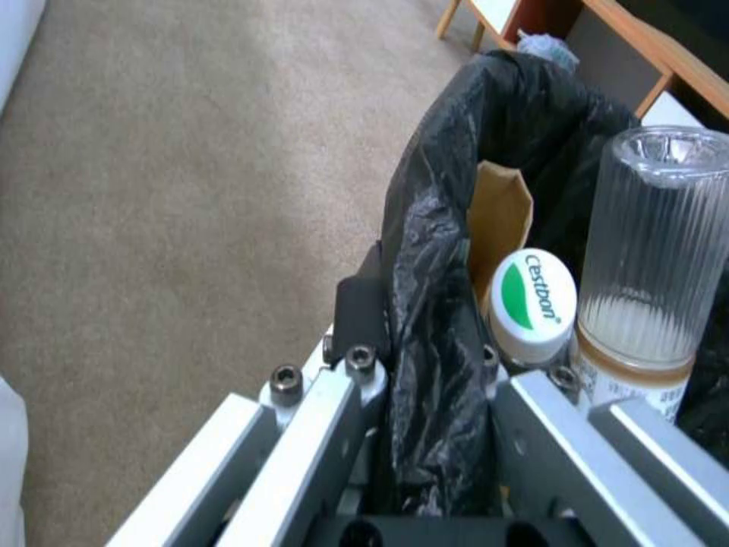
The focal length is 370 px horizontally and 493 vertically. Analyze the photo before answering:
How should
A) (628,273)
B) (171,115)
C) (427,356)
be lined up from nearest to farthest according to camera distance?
(427,356) → (628,273) → (171,115)

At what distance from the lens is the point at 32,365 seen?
0.407 metres

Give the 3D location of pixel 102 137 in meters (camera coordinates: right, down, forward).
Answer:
(-0.431, -0.169, 0.601)

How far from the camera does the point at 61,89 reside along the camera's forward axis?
2.021ft

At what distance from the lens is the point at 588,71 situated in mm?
1251

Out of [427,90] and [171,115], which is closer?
[171,115]

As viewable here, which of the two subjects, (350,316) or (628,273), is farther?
(628,273)

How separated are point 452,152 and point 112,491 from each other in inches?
17.20

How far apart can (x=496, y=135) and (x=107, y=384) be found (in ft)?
1.535

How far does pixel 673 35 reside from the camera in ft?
3.700

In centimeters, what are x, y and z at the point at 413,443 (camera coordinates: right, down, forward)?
(1.1, 2.9, 8.5)

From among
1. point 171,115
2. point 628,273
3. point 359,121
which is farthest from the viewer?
point 359,121

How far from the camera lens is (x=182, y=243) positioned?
56.3 centimetres

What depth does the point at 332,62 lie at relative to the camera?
3.438 feet

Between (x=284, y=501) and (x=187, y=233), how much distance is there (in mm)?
581

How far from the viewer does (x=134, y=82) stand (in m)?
0.696

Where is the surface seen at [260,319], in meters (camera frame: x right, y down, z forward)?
(-0.154, 0.049, 0.550)

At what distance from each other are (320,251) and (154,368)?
301mm

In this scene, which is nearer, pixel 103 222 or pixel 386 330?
pixel 386 330

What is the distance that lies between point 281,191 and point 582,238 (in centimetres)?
59.5

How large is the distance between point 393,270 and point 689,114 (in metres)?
1.074

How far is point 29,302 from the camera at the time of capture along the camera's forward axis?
1.435 ft

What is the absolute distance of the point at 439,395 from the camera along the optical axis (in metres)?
0.090
